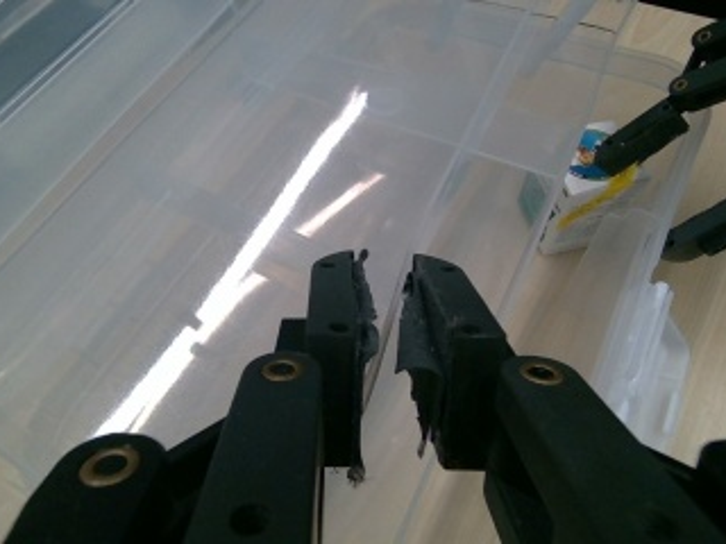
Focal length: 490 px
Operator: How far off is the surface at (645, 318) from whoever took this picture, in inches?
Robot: 7.6 inches from the camera.
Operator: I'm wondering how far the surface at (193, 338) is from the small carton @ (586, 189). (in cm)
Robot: Somewhere around 24.5 centimeters.
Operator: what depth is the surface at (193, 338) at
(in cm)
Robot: Close to 30.6 centimeters.
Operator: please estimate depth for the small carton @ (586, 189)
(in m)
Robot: Its depth is about 0.267 meters.
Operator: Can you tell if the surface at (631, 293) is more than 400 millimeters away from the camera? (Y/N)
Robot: N.
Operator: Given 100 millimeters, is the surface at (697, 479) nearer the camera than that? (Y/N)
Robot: Y.
